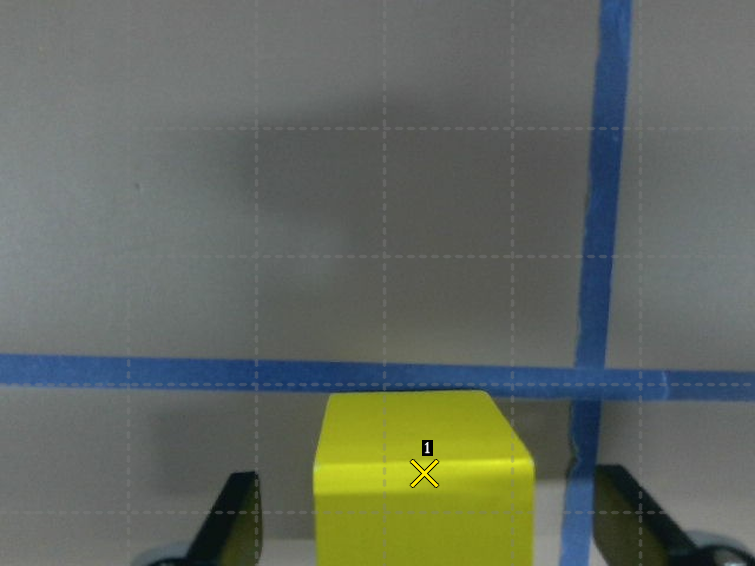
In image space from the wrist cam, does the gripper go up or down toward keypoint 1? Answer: Up.
